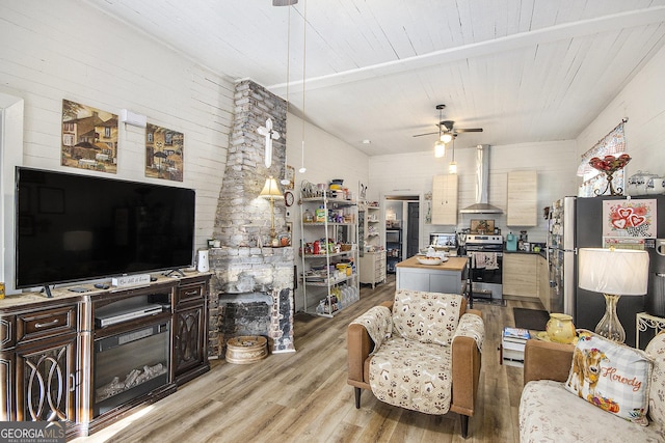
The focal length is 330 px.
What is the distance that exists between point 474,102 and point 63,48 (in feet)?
13.9

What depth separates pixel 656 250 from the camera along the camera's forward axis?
104 inches

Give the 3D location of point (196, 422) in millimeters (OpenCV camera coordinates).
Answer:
(-953, 1416, 2305)

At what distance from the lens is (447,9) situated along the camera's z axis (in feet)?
7.98

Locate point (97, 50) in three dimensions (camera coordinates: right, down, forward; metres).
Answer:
(-1.81, -1.32, 2.52)

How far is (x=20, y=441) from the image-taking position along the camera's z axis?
72.0 inches

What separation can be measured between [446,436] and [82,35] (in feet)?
12.6

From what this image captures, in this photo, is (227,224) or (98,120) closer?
(98,120)

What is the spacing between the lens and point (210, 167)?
138 inches

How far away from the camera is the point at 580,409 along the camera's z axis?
1.66 meters

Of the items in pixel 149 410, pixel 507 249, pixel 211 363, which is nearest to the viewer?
pixel 149 410

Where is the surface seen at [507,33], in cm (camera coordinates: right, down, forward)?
(146, -156, 273)

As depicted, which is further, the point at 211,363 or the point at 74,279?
the point at 211,363

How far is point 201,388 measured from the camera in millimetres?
2789

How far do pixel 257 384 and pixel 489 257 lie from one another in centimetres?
470

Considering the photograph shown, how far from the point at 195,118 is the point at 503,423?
372 centimetres

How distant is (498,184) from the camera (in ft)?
21.4

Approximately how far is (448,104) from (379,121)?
1.13 meters

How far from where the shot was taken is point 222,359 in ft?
11.2

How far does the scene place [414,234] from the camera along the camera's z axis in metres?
8.52

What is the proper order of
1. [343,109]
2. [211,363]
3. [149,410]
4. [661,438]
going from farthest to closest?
[343,109] > [211,363] > [149,410] > [661,438]

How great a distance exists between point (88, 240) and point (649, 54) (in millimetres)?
4922

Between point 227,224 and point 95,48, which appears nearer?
point 95,48
